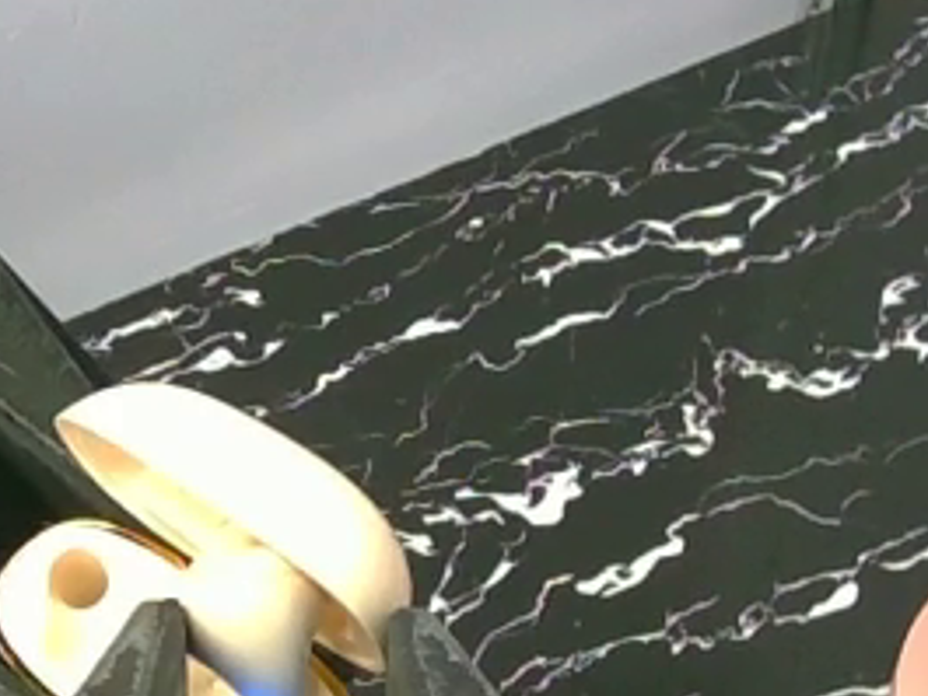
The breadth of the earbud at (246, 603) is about 19 millimeters.
